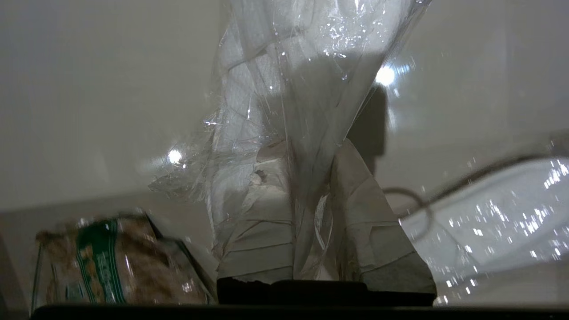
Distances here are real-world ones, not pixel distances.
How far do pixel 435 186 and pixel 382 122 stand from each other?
0.093m

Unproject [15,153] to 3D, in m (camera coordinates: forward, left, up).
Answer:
(0.491, 0.472, 0.014)

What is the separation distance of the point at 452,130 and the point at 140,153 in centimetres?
43.0

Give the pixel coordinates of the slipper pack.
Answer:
[284,66]

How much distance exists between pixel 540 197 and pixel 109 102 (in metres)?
0.556

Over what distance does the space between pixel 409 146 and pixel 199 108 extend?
274mm

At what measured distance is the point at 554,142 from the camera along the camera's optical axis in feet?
0.975

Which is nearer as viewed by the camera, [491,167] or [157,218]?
[491,167]

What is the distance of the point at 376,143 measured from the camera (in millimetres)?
338

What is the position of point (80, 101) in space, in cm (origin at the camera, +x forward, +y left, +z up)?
(42.1, 30.8, 9.0)

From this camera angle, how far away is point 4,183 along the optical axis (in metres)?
0.520

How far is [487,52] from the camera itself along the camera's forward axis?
0.299 meters

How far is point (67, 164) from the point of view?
474 millimetres

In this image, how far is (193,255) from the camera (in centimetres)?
46.4

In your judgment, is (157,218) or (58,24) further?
(157,218)

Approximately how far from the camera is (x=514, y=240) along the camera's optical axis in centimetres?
30.5

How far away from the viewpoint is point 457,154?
318mm
